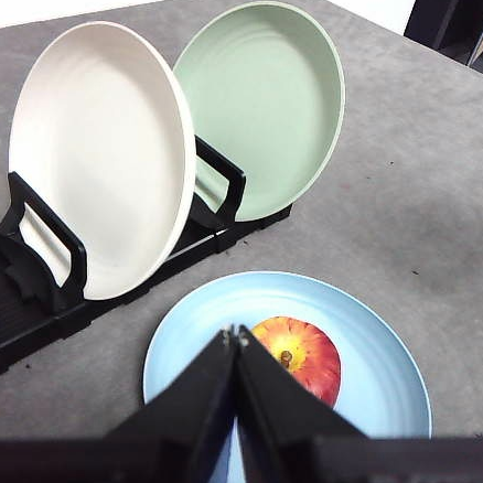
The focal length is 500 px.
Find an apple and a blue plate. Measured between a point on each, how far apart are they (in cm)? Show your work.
Apple: pixel (296, 342), depth: about 37.0 cm
Blue plate: pixel (384, 399), depth: about 36.7 cm
Difference across the image: about 7.6 cm
Depth difference = 37.0 - 36.7 = 0.3 cm
Total distance = sqrt(difference across the image^2 + depth difference^2) = sqrt(7.6^2 + 0.3^2) = 7.6 cm
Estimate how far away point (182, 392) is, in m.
0.094
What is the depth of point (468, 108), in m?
0.749
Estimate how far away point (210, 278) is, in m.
0.442
